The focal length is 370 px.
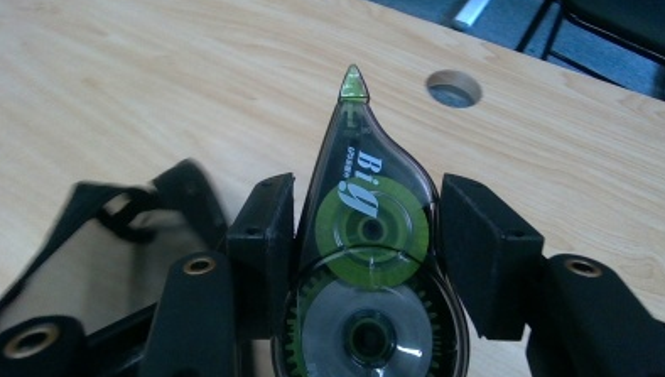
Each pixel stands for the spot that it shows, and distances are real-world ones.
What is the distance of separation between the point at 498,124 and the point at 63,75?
0.378m

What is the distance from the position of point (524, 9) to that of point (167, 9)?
1406 millimetres

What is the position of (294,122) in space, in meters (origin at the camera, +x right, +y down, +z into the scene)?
(-0.031, -0.053, 0.297)

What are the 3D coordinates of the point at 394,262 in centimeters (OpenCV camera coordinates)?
(1.3, 1.6, 7.9)

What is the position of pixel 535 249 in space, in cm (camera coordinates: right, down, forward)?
(3.8, 1.1, 6.9)

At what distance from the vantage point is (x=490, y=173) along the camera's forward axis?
274mm

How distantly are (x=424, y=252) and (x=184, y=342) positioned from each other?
2.04 inches

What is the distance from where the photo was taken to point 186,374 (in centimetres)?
4.6

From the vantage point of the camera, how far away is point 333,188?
0.280ft

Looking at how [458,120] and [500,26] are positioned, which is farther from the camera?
[500,26]

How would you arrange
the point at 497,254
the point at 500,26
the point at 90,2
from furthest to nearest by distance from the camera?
the point at 500,26, the point at 90,2, the point at 497,254

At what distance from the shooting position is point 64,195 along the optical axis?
252mm

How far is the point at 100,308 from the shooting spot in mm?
211

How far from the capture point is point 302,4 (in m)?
0.392

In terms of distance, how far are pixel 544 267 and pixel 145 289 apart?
21.7 centimetres

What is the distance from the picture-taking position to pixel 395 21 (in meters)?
0.380

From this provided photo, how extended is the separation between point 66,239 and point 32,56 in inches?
10.83

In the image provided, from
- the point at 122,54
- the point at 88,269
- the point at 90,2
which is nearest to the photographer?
the point at 88,269

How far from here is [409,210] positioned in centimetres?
8.4

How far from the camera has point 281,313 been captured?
0.078 m

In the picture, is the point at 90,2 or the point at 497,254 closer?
the point at 497,254

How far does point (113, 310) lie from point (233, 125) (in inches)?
6.03
